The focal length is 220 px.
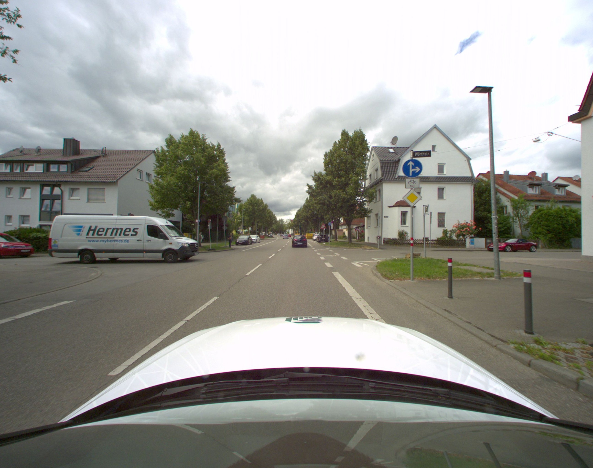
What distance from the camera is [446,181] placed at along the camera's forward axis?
26.2 metres

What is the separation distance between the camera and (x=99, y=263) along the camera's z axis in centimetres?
1217

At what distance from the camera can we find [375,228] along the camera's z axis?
95.3ft

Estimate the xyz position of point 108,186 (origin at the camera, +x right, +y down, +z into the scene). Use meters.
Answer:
(-19.12, -4.56, 22.12)

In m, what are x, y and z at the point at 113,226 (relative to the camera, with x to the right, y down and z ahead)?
(-10.13, -0.34, 12.00)

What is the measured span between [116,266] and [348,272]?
11562 millimetres

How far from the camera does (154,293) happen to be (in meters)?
5.84

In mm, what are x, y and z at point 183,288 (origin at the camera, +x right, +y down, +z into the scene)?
(-3357, 1579, 6376)

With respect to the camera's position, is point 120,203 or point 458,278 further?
point 120,203

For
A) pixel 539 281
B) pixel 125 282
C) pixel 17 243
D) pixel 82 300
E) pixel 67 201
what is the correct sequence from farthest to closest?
pixel 67 201, pixel 17 243, pixel 125 282, pixel 539 281, pixel 82 300

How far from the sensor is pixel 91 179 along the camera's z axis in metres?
21.8

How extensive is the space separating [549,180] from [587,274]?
134 ft

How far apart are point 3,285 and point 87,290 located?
114 inches

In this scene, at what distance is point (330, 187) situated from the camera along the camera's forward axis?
26391 millimetres

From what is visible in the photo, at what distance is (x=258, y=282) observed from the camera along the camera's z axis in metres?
7.03

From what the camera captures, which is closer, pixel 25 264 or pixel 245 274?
pixel 245 274

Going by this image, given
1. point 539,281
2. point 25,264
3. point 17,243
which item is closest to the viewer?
point 539,281

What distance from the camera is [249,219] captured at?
47.1m

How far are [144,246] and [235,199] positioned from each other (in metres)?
10.4

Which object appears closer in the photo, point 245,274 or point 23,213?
point 245,274

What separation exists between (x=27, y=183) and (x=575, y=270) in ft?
132

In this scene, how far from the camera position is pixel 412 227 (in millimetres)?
25741

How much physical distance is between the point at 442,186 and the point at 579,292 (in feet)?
81.4
